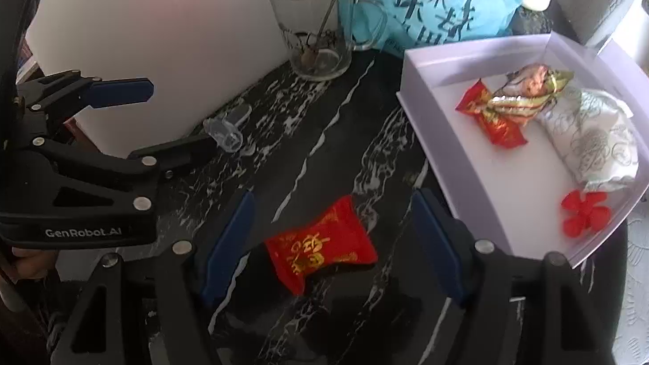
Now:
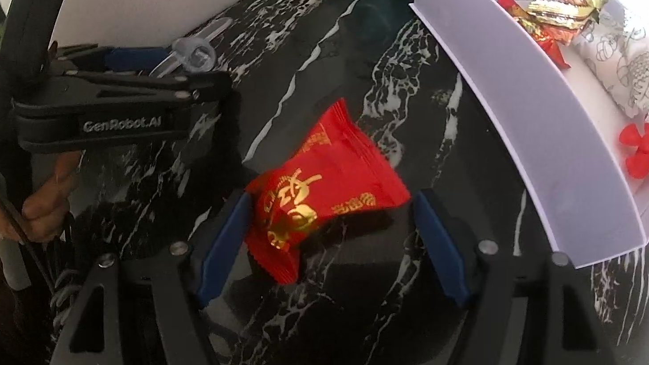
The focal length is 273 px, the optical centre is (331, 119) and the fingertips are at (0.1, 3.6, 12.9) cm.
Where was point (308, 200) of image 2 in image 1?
[321, 251]
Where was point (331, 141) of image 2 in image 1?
[338, 219]
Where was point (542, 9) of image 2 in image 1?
[500, 103]
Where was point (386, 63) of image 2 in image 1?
[372, 150]
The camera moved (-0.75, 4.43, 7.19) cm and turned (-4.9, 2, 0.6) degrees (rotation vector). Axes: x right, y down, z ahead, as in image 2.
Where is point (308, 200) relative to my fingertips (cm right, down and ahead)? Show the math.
Match in image 1: (321, 251)
Lens distortion: too large to triangulate
Depth ≈ 9.7 cm
Right of the camera = (x - centre x) × depth / focal length = (308 - 331) × 9.7 / 273 = -0.8 cm
Down from the camera = (y - centre y) × depth / focal length = (200 - 119) × 9.7 / 273 = 2.9 cm
Offset = (right, down, depth) - fingertips = (-0.8, 2.9, 9.7) - (0.1, 3.6, 12.9) = (-0.9, -0.7, -3.2) cm
Between the fingers? maybe
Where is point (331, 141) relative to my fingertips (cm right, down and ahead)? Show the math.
Match in image 1: (338, 219)
Lens distortion: too large to triangulate
Depth ≈ 11.4 cm
Right of the camera = (x - centre x) × depth / focal length = (331 - 331) × 11.4 / 273 = 0.0 cm
Down from the camera = (y - centre y) × depth / focal length = (141 - 119) × 11.4 / 273 = 0.9 cm
Offset = (right, down, depth) - fingertips = (0.0, 0.9, 11.4) - (0.1, 3.6, 12.9) = (-0.1, -2.7, -1.5) cm
Between the fingers? no
